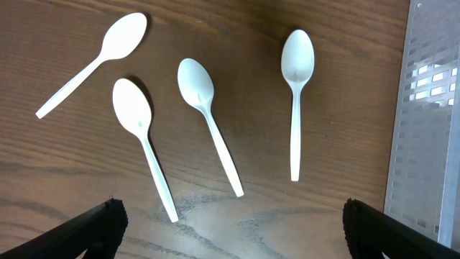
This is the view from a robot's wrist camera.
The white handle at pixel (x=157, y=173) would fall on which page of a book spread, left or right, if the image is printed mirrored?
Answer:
Right.
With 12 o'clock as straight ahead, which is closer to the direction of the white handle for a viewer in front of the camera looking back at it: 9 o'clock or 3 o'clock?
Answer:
3 o'clock.
